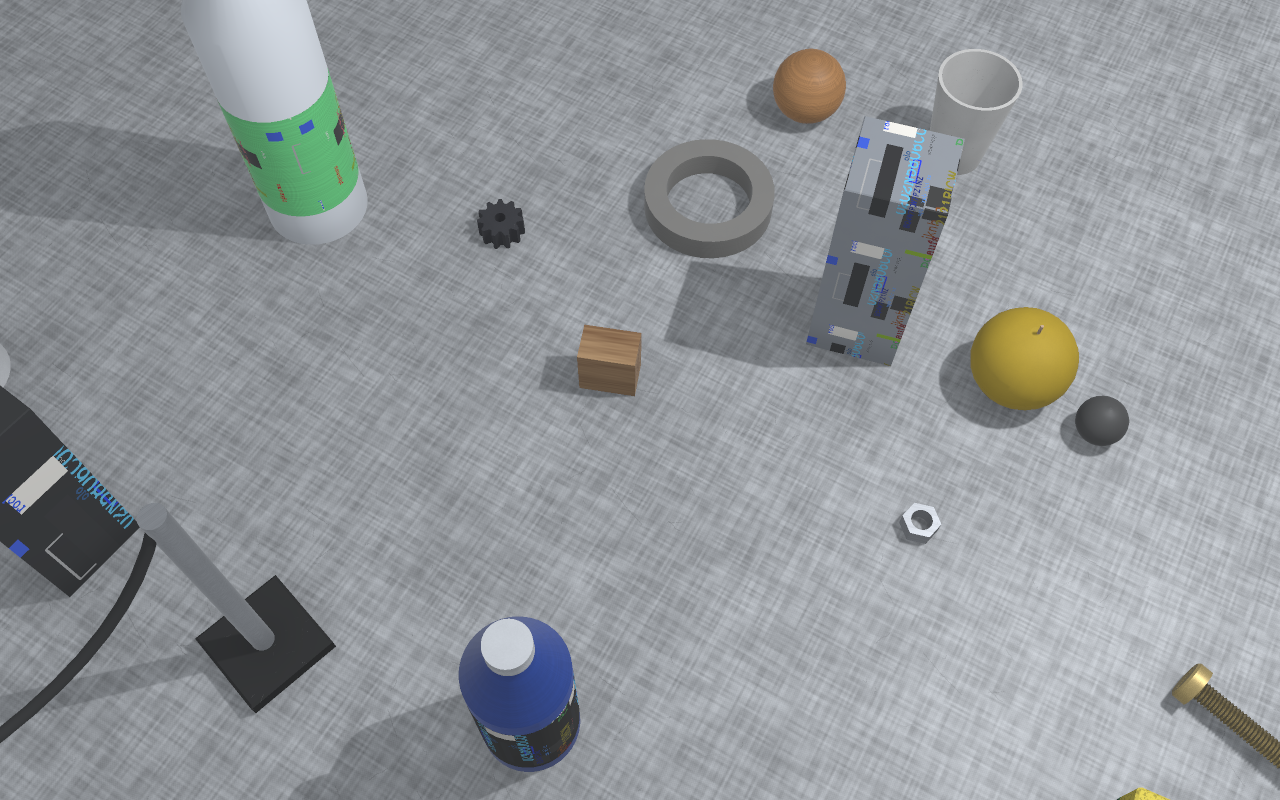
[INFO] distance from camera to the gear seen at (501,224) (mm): 1015
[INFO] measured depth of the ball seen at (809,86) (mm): 1044
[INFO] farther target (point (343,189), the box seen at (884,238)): point (343,189)
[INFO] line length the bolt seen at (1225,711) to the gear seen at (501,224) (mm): 675
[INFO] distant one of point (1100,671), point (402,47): point (402,47)
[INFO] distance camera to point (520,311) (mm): 994
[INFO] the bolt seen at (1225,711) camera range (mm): 813
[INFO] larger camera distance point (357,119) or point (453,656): point (357,119)
